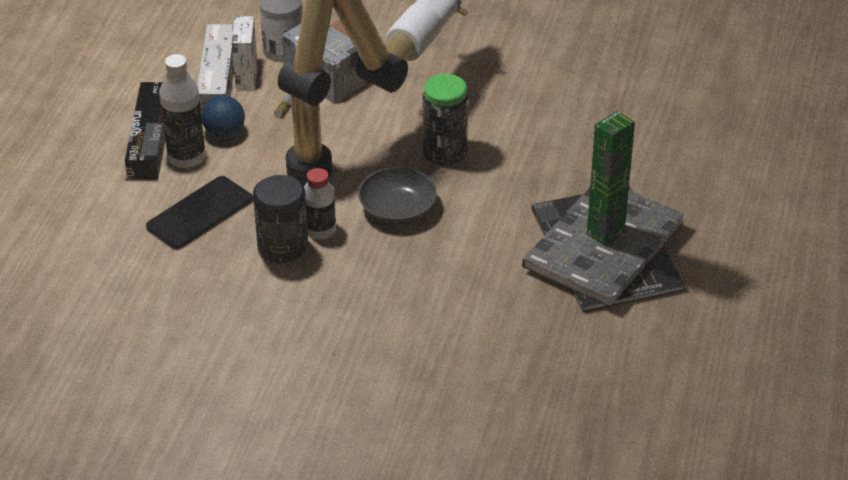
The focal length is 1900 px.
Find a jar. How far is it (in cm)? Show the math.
Pixel: (445, 119)
Edge pixels: (445, 74), (445, 164)
Apparent size = 164 - 74 = 90 px
True size ≈ 13.9 cm
Depth = focal length * true size / apparent size = 1900 * 13.9 / 90 = 293.4 cm
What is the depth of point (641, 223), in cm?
275.3
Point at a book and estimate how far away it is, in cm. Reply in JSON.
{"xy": [598, 261], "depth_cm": 269.4}
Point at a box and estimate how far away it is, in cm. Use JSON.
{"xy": [216, 63], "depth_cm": 301.5}
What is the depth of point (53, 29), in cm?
314.6
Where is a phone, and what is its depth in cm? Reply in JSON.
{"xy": [199, 212], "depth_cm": 280.2}
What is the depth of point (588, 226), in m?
2.723
